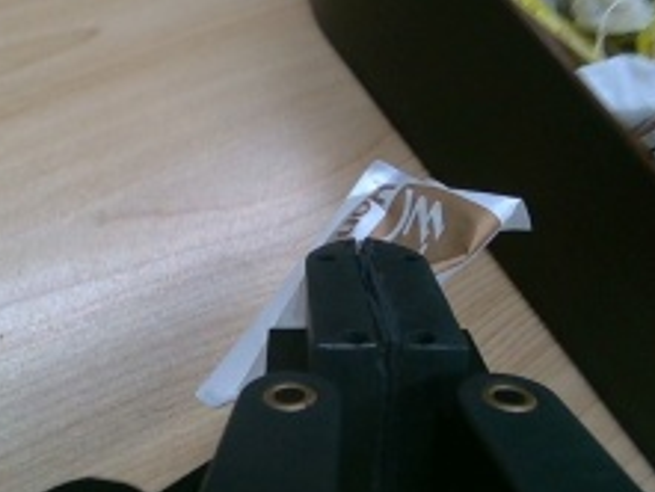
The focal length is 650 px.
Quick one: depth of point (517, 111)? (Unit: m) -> About 0.154 metres
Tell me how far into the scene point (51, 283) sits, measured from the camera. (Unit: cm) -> About 15.6 centimetres
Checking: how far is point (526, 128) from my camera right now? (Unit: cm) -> About 15.5 centimetres
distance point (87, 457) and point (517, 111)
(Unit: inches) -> About 5.0 inches
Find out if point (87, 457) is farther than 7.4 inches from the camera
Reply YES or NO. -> NO
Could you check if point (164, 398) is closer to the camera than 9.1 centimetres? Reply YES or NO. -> NO
